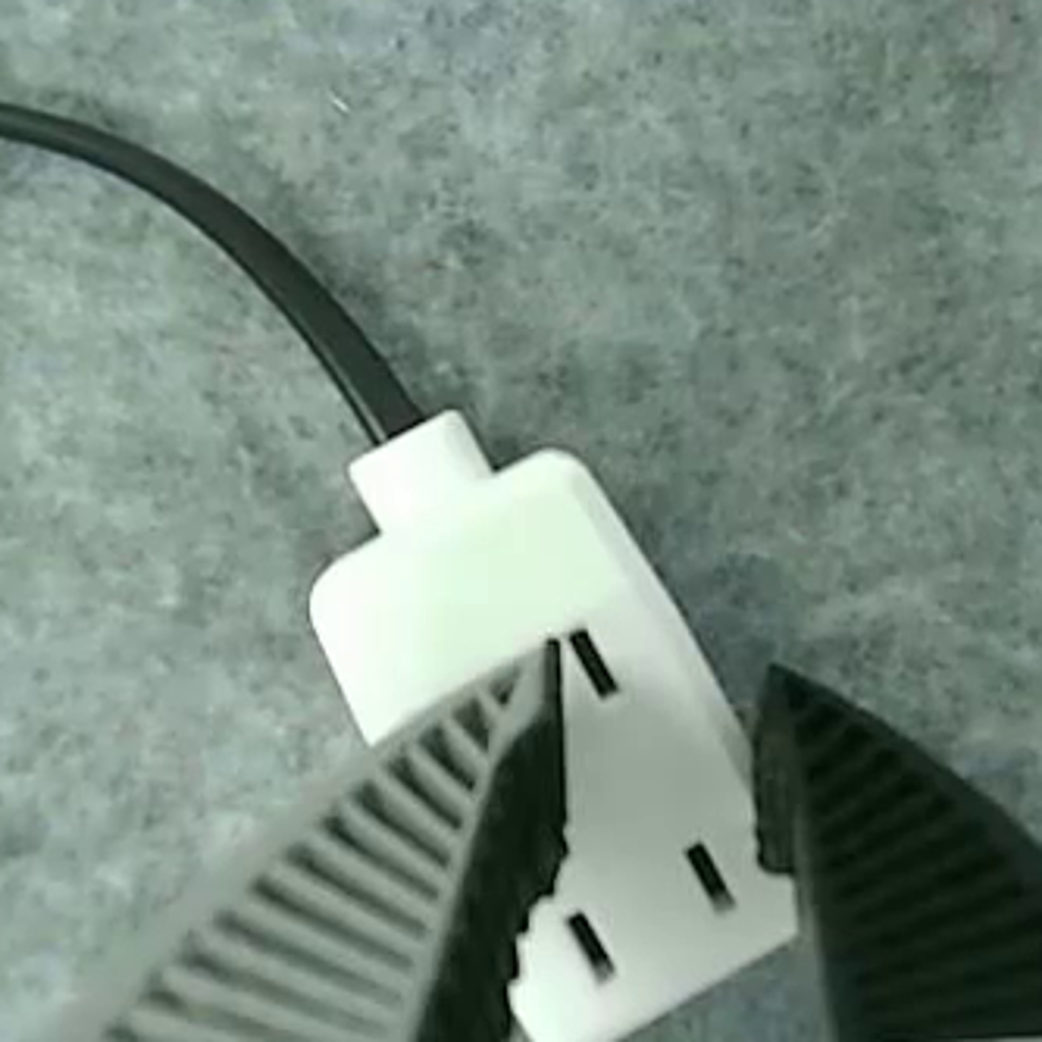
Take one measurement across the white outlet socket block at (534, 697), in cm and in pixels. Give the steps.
Real size ≈ 5.7 cm
Edge pixels: (395, 441), (696, 993)
Size in the image = √((696 − 395)² + (993 − 441)²) = 629 px
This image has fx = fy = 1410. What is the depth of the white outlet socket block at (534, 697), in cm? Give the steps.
Depth = focal length × real size / size in the image = 1410 × 5.7 / 629 = 12.8 cm
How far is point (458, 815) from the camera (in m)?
0.100
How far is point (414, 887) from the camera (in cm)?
9.2
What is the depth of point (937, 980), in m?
0.084
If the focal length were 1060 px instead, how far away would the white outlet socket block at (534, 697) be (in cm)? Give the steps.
Depth = focal length × real size / size in the image = 1060 × 5.7 / 629 = 9.6 cm
